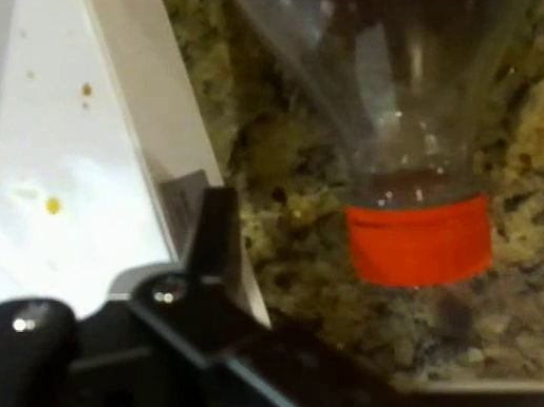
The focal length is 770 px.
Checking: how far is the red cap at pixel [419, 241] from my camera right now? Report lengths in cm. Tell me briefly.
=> Looks like 15.1 cm.
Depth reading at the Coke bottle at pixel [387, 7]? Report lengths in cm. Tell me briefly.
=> Roughly 13.4 cm.
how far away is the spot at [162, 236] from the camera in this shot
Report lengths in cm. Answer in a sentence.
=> That's 16.6 cm.
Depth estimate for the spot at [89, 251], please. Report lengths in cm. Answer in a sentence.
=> It's roughly 17.2 cm from the lens.
